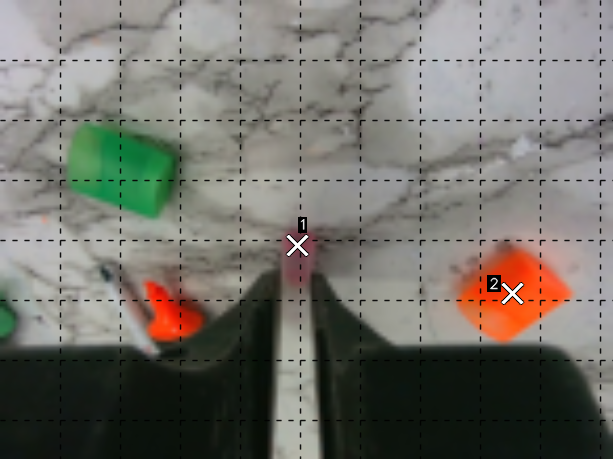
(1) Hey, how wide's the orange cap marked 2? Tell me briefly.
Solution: 3.3cm wide.
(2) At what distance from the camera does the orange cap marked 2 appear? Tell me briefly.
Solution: Close to 13.6cm.
